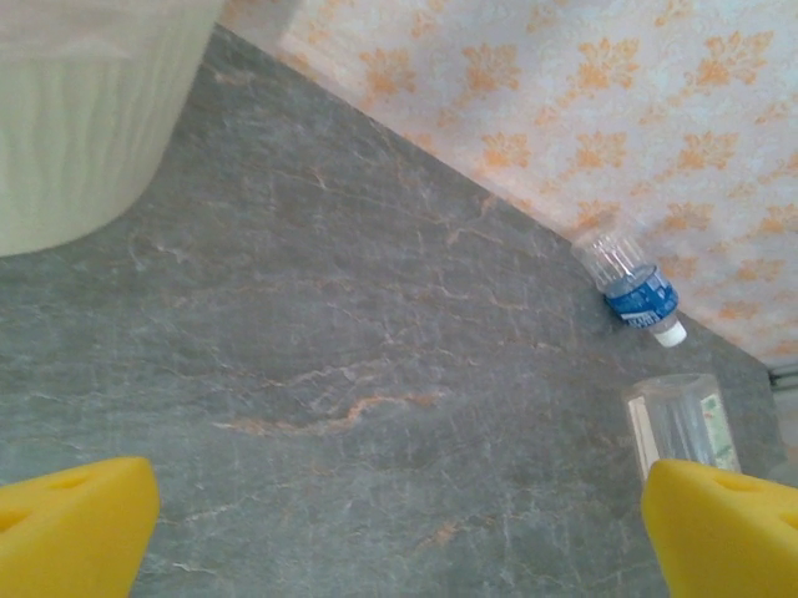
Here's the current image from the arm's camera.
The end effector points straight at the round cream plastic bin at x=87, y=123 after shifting 13.2 centimetres to the left and 5.0 centimetres up.
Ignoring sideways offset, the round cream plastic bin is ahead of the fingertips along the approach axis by 14.6 centimetres.
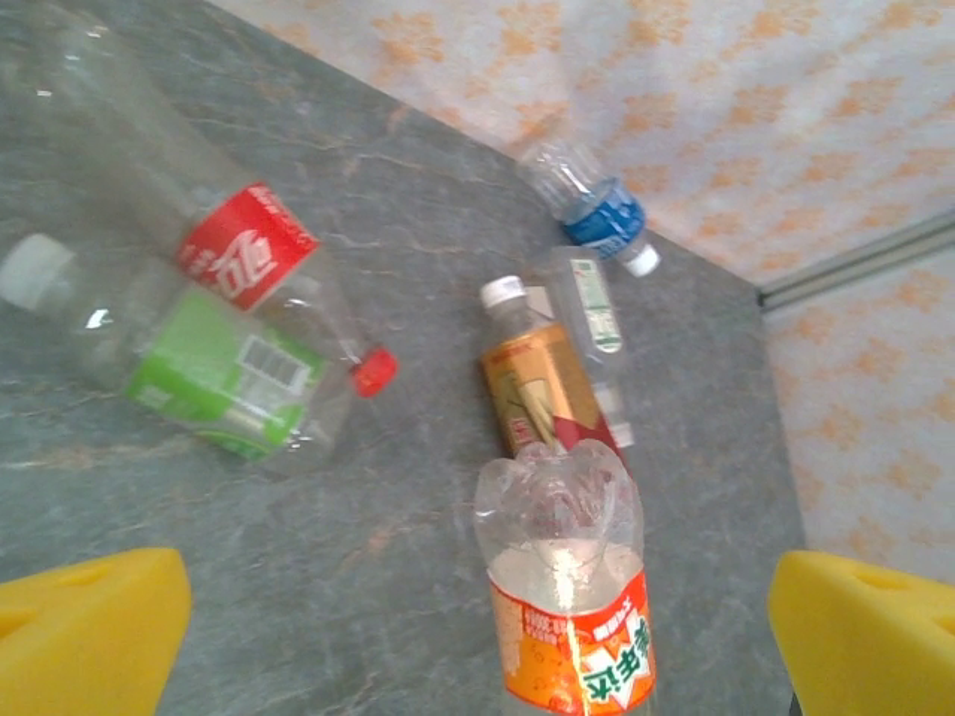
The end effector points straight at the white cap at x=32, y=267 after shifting 18.8 centimetres to the left and 0.0 centimetres up.
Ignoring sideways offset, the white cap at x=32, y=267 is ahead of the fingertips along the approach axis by 16.4 centimetres.
